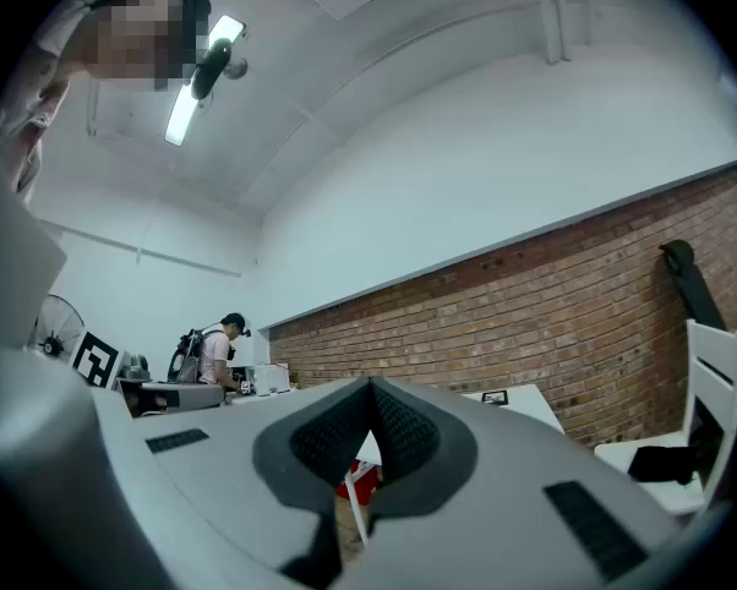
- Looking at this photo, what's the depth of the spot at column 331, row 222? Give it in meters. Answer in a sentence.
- The estimated depth of the spot at column 331, row 222 from the camera is 1.456 m.
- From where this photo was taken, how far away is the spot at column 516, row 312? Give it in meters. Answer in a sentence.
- In this image, the depth of the spot at column 516, row 312 is roughly 0.735 m.
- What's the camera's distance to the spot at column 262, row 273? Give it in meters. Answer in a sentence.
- Measured from the camera, the spot at column 262, row 273 is 2.155 m away.
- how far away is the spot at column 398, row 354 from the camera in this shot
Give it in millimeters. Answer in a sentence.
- The camera is separated from the spot at column 398, row 354 by 1078 mm.
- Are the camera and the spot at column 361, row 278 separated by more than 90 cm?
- yes
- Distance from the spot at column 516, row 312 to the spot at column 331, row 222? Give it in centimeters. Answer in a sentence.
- The distance of the spot at column 331, row 222 from the spot at column 516, row 312 is about 142.5 cm.
